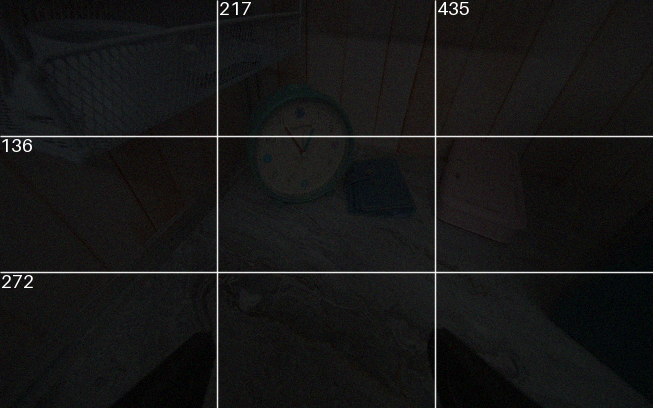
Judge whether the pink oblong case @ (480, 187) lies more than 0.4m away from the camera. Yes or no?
no

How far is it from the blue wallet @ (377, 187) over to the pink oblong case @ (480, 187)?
roughly 0.124m

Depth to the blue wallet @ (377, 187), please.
roughly 0.299m

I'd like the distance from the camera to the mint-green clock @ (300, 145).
roughly 0.260m

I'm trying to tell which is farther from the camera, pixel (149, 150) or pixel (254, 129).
pixel (149, 150)

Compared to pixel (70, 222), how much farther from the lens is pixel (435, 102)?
roughly 0.153m

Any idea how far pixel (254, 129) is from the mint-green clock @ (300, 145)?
roughly 0.055m

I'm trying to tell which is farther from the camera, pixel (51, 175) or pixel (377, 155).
pixel (377, 155)

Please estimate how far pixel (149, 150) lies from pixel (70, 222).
roughly 0.108m

